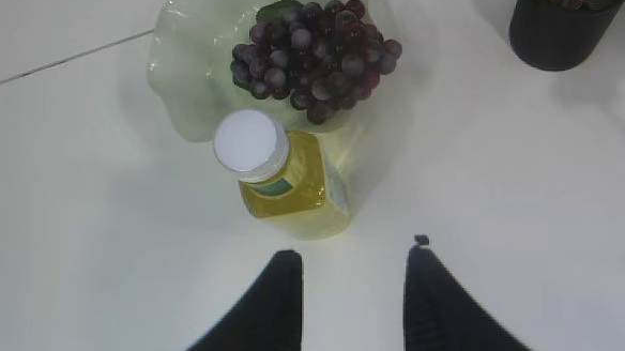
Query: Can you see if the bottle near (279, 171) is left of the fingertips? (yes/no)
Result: Yes.
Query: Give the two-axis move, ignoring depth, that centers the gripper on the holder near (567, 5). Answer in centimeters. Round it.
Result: It needs 18 cm to the right and 3 cm up.
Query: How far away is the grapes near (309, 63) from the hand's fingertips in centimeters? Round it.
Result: 36 cm from the fingertips.
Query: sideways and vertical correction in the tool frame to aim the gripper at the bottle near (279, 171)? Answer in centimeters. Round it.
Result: The alignment correction needed for the bottle near (279, 171) in the gripper frame is 4 cm to the left and 5 cm down.
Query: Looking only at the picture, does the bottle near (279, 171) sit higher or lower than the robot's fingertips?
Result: In the picture, the bottle near (279, 171) appears higher than the robot's fingertips.
